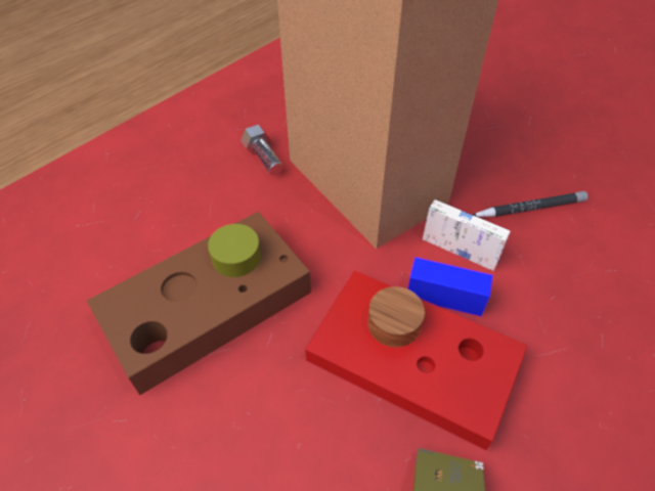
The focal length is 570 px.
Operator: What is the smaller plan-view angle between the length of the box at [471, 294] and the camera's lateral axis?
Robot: about 17 degrees
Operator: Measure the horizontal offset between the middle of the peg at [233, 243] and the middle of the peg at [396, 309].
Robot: about 14.0 cm
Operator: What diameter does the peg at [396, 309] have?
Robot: about 4.2 cm
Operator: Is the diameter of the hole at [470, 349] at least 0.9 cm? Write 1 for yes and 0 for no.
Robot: 1
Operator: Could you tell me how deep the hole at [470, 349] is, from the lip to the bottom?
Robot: about 1.6 cm
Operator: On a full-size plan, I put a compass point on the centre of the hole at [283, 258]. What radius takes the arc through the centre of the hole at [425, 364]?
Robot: about 14.2 cm
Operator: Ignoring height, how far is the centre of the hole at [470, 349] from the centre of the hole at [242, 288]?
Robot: about 18.4 cm
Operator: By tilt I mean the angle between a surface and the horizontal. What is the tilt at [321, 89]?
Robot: about 90 degrees
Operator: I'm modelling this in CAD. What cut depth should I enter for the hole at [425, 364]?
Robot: about 0.9 cm
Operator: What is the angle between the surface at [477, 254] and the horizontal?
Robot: about 90 degrees
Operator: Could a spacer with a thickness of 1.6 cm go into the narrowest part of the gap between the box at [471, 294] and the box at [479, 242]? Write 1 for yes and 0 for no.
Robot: 1
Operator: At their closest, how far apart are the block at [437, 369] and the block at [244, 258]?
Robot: about 2.8 cm
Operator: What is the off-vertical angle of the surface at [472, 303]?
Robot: about 0 degrees
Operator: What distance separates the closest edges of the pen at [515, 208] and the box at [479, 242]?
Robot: about 3.3 cm
